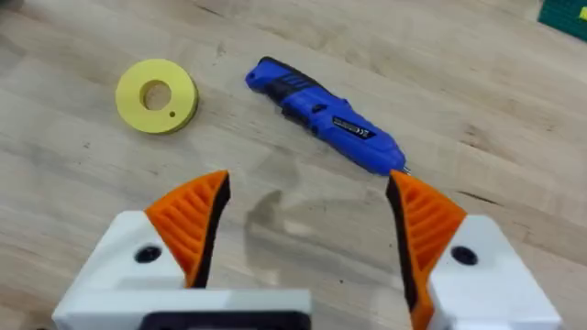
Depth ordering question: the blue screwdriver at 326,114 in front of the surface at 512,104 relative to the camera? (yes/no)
Yes.

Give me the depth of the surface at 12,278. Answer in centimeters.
37.2 centimeters.

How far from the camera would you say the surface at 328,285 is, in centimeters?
39.4 centimeters.

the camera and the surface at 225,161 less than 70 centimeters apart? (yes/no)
Yes.

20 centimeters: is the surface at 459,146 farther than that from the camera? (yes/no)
Yes.

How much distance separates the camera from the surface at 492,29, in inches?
17.6 inches.

